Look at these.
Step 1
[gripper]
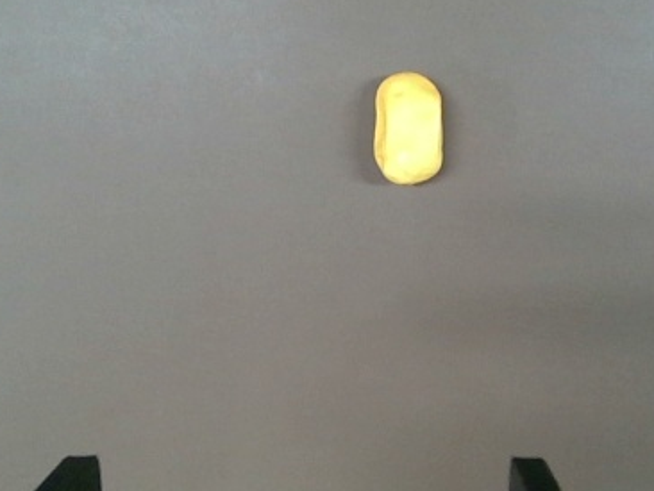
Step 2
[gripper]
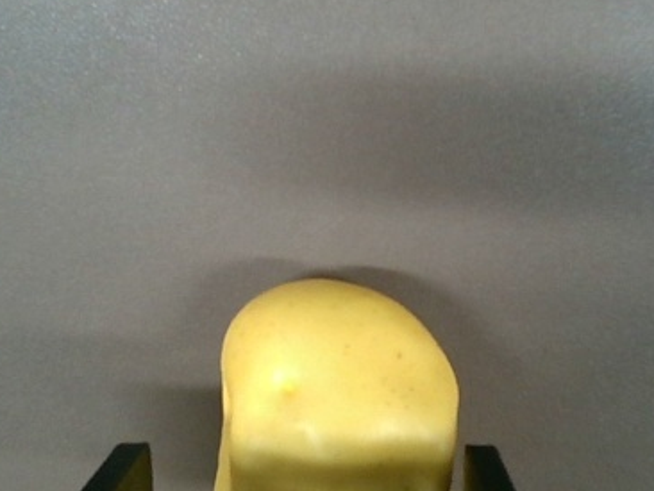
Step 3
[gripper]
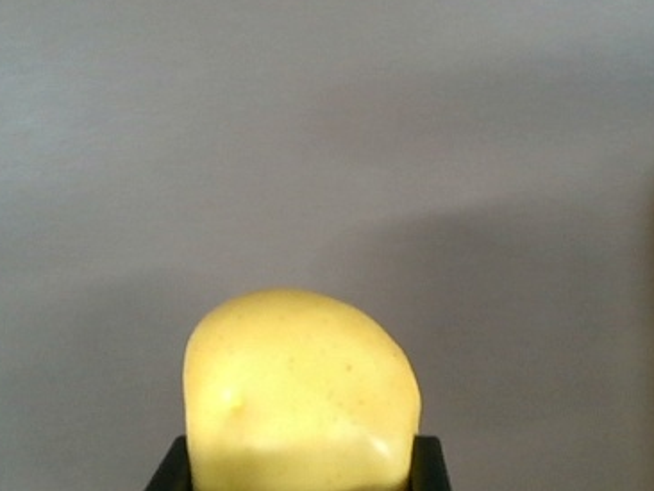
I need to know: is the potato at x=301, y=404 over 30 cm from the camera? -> No.
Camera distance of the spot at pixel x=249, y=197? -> About 25.7 cm.
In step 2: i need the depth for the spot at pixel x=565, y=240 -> About 15.4 cm.
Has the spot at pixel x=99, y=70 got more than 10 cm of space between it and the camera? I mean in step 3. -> Yes.
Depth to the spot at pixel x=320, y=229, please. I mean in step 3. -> About 26.0 cm.
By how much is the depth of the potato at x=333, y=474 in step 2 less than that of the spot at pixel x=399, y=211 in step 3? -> 12.9 cm.
